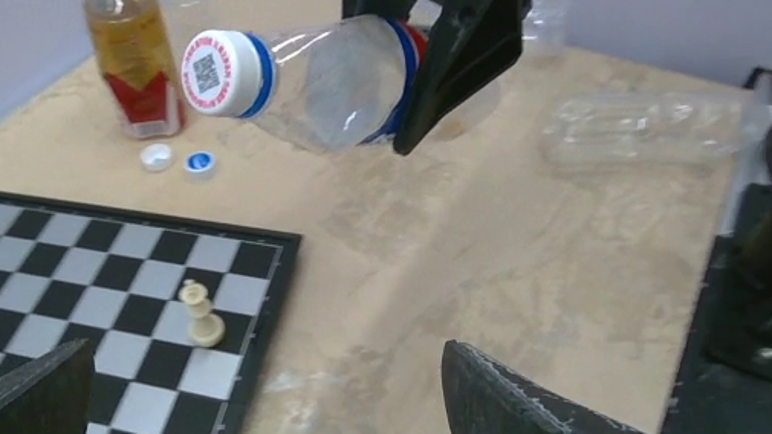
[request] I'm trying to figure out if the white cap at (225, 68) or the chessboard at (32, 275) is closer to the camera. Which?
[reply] white cap
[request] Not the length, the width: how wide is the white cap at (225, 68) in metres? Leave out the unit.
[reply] 0.033
